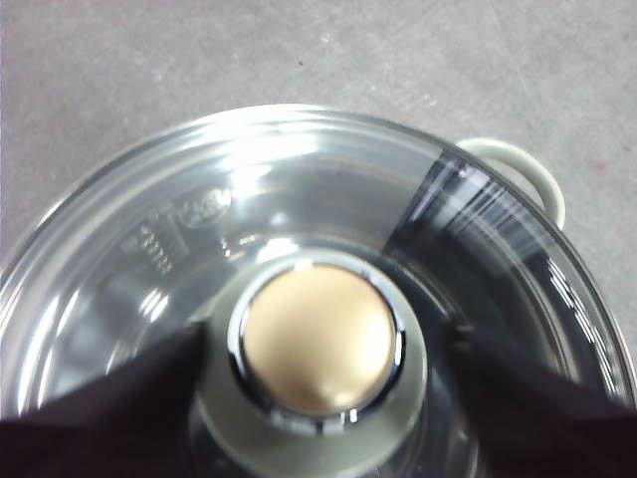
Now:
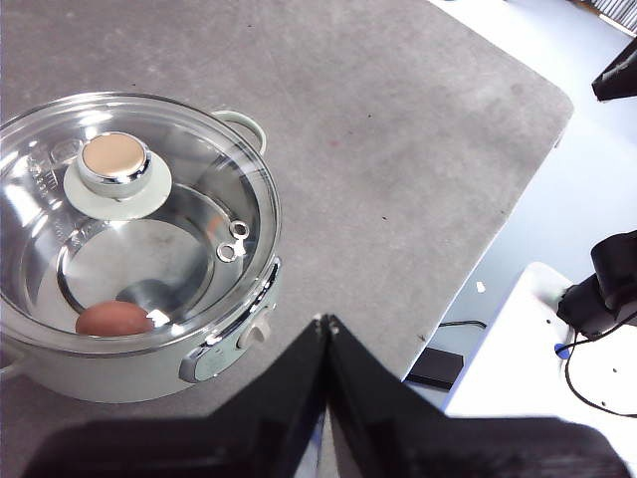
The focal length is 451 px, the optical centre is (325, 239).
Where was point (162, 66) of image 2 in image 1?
[341, 34]
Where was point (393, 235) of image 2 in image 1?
out of view
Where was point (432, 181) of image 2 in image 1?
out of view
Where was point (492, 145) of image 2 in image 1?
out of view
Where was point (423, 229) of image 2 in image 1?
out of view
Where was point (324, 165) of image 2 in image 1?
[586, 205]
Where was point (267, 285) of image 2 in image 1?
out of view
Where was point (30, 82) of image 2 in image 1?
[163, 56]
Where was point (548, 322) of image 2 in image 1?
out of view
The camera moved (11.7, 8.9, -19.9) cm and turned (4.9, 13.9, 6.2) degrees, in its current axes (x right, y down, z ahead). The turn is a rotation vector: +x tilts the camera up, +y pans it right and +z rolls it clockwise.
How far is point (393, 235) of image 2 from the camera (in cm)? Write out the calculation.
In image 1: out of view, so can't triangulate
Depth ≈ 58.4 cm
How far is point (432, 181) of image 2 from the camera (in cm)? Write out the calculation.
In image 1: out of view, so can't triangulate
Depth ≈ 65.2 cm
